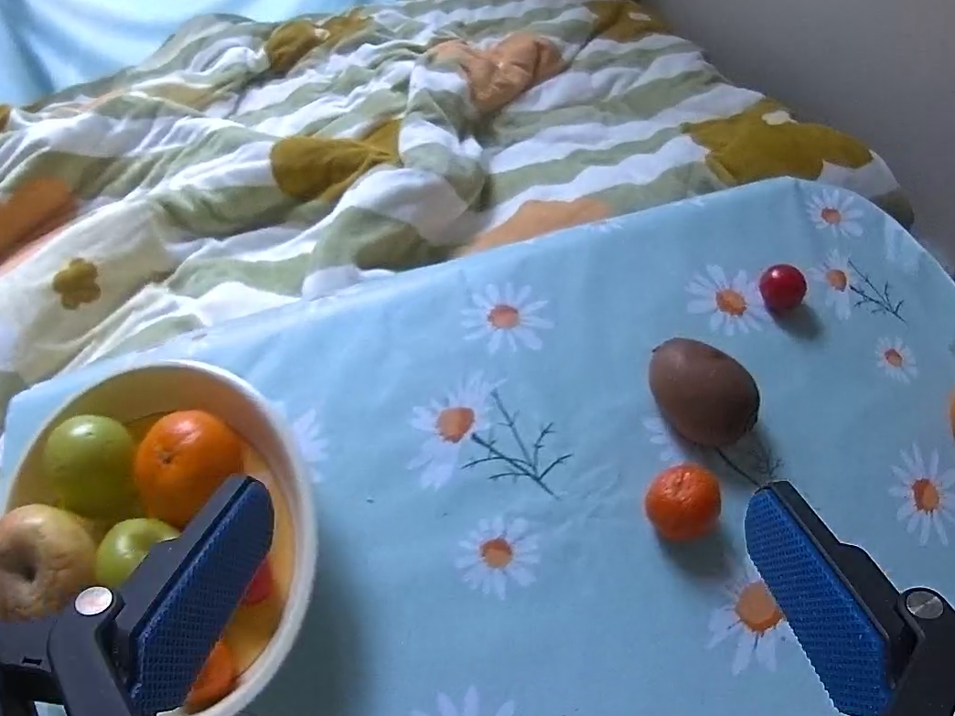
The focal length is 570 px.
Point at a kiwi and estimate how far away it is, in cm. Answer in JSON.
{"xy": [706, 394], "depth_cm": 26.9}
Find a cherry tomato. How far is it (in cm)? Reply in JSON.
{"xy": [782, 283], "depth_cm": 33.0}
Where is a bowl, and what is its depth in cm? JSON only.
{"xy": [137, 394], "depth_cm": 26.5}
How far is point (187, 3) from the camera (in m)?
1.063
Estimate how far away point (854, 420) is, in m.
0.293
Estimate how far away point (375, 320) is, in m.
0.333
